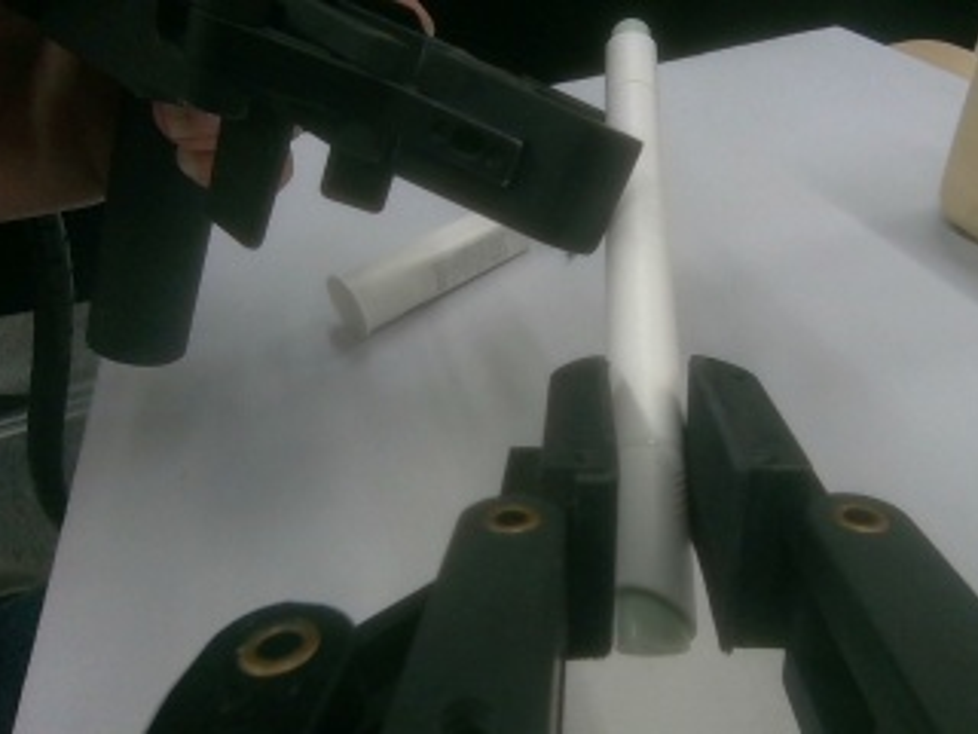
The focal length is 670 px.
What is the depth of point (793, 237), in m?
0.30
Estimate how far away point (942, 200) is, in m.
0.29
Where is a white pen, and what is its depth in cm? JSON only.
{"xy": [655, 594], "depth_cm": 7.8}
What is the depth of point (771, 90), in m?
0.43
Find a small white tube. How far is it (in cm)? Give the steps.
Position in the image: (377, 292)
Endpoints: (416, 244), (442, 296)
Apparent size = √((442 − 416)² + (296 − 244)²) = 58 px
True size ≈ 2.3 cm
Depth = focal length × true size ÷ apparent size = 670 × 2.3 ÷ 58 = 26.6 cm
